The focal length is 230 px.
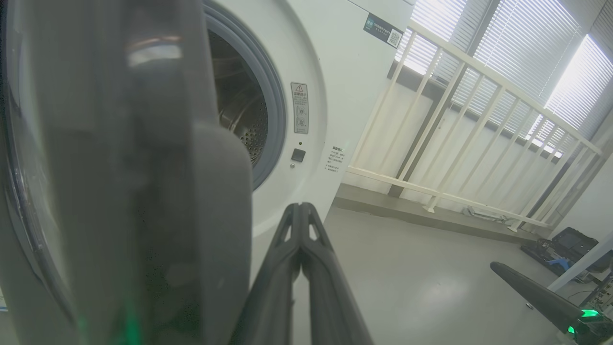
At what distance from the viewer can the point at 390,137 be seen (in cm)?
153.1

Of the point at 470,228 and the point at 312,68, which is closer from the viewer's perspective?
the point at 312,68

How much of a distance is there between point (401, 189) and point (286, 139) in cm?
158.5

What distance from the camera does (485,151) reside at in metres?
1.614

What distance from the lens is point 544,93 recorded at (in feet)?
4.993

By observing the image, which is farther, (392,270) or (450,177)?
(450,177)

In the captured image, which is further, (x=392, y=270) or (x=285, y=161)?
(x=392, y=270)

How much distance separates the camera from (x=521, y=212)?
1.929m

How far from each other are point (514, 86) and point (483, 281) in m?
1.153

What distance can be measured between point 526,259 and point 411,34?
6.032 ft

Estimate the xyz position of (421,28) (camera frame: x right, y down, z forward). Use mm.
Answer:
(555, -760, 1101)

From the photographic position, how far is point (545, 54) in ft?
4.583

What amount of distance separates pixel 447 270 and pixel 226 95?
130.7 centimetres

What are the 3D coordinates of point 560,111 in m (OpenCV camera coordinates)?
(1.842, -0.541, 1.599)

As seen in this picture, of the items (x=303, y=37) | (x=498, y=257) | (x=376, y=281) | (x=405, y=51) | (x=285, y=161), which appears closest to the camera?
(x=303, y=37)

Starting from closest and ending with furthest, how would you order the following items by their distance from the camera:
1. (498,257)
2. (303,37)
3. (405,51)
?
1. (303,37)
2. (405,51)
3. (498,257)

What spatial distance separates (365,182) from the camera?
1753 millimetres

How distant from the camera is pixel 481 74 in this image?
1321mm

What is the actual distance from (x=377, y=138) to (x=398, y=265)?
2.619 ft

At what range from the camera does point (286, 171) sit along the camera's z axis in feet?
1.433

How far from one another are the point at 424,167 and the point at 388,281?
1009 millimetres

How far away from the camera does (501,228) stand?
1895 millimetres

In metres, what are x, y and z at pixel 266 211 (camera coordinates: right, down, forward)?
(-0.079, 0.052, 0.459)
